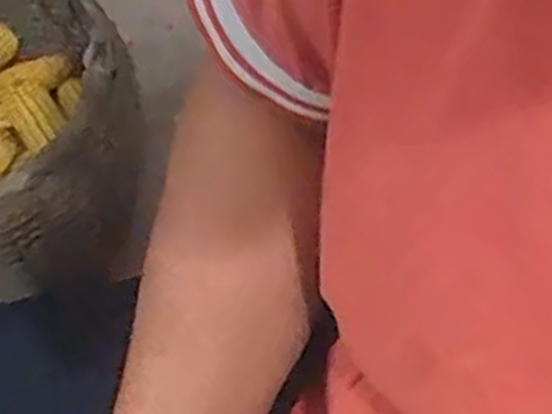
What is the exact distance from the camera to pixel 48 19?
1048 millimetres

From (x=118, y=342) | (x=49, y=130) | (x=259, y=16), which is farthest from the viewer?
(x=49, y=130)

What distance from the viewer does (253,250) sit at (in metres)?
0.368

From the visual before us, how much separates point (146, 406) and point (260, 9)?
15.6 cm

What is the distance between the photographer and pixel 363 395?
1.171 feet

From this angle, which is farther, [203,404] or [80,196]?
[80,196]

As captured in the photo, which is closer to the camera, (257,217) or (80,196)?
(257,217)

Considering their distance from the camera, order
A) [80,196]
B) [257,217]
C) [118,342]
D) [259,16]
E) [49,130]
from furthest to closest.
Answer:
1. [49,130]
2. [80,196]
3. [118,342]
4. [257,217]
5. [259,16]

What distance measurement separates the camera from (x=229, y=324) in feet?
1.190

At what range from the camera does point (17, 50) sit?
1.040m

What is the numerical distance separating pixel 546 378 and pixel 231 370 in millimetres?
157

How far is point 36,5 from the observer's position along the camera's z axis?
1.040 m

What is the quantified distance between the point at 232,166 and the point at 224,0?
6.7 centimetres

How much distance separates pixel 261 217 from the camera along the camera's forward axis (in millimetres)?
369

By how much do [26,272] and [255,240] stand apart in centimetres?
47.7

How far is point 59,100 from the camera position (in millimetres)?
1022

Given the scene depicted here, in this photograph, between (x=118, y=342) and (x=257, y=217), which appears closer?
(x=257, y=217)

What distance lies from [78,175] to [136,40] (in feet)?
1.841

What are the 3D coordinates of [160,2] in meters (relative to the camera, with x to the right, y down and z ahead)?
(-0.171, -0.302, 1.347)

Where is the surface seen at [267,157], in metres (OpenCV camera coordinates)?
(-0.003, -0.020, 0.372)

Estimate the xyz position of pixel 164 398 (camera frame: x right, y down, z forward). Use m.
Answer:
(-0.043, 0.074, 0.348)

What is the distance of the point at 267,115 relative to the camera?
1.226ft

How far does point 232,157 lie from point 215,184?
13 millimetres
